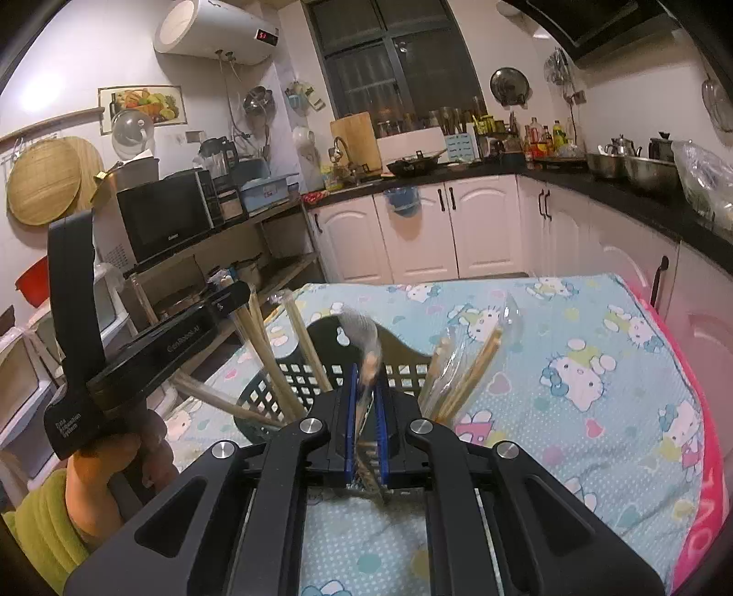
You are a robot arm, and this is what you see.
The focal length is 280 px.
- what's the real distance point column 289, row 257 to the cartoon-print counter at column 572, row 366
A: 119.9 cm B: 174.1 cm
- B
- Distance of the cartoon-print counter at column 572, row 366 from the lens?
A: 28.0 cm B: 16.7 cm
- A
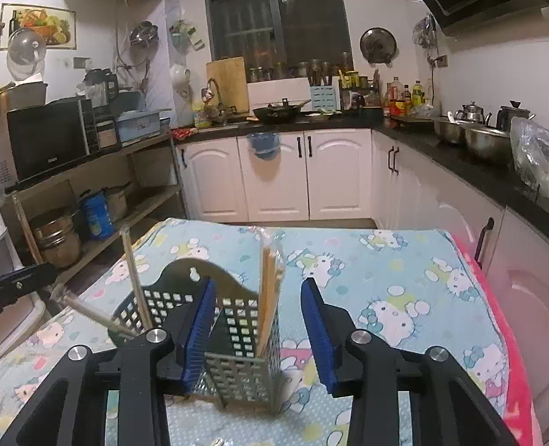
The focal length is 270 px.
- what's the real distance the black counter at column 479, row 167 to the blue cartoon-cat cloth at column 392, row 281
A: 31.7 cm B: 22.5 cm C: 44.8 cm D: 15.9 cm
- A
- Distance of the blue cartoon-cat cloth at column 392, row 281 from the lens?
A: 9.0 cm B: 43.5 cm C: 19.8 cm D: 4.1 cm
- B
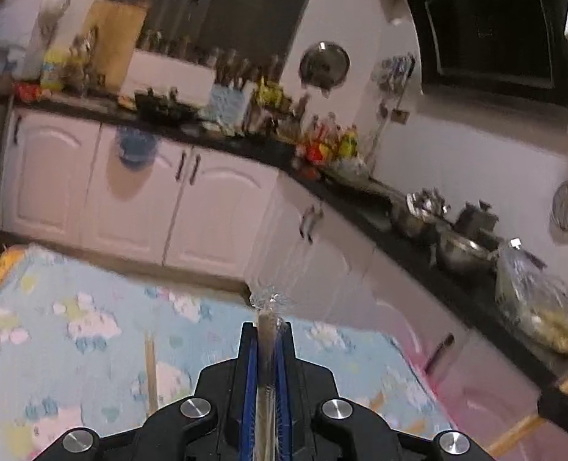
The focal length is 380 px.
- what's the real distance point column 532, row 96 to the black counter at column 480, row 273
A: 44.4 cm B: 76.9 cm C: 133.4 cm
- B
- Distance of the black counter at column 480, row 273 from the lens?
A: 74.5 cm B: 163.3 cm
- A
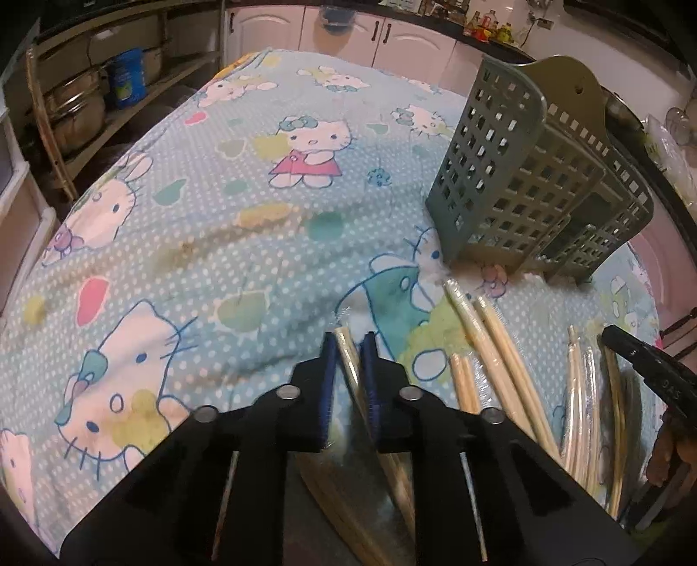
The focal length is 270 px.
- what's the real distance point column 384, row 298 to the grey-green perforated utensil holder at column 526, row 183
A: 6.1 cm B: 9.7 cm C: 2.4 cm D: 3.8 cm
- B
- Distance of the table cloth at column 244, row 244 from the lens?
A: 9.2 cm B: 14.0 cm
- B
